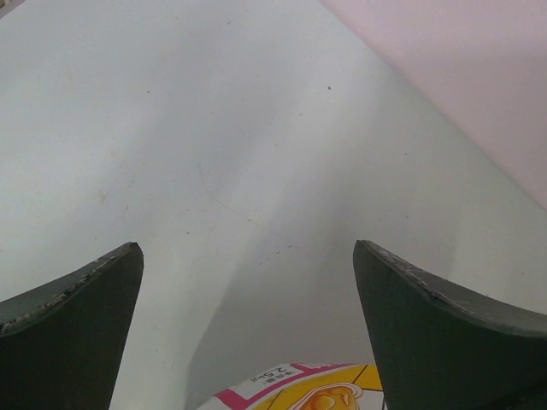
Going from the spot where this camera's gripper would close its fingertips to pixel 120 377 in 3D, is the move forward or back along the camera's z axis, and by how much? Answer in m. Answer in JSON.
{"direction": "forward", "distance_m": 0.145}

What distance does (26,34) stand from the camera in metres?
0.33

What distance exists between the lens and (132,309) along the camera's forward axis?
133 mm

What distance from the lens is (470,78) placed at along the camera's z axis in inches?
24.25

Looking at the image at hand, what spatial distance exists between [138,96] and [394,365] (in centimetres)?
35.8

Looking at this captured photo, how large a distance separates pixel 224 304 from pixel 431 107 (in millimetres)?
523

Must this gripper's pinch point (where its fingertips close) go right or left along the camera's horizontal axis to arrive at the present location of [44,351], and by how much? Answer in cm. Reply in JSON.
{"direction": "left", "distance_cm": 3.9}

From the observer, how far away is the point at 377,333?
0.408ft

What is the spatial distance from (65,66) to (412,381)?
0.39 metres

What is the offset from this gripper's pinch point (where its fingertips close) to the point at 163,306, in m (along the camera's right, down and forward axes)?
(-0.089, 0.073, 0.180)

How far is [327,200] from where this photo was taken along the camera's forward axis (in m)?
0.47

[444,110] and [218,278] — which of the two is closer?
[218,278]

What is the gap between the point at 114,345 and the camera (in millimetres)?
117

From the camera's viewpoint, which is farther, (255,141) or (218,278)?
(255,141)

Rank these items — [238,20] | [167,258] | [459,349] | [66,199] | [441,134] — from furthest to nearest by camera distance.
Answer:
1. [441,134]
2. [238,20]
3. [167,258]
4. [66,199]
5. [459,349]

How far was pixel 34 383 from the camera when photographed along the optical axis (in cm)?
7.3

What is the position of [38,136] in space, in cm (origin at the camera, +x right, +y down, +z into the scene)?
(-21.1, -6.2, 31.4)

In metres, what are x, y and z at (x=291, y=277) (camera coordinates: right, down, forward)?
(0.019, 0.080, 0.410)

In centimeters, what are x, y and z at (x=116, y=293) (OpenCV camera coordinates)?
(-5.2, 2.9, 11.8)

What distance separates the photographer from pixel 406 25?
584 millimetres

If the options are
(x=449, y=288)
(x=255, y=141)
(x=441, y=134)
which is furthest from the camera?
(x=441, y=134)

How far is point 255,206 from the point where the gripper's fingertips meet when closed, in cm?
26.5

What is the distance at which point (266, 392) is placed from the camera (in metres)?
0.27

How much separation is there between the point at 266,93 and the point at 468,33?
33.3 cm

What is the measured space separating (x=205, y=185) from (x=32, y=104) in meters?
0.18

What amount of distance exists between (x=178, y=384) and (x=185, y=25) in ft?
1.29

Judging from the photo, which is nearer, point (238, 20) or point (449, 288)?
point (449, 288)
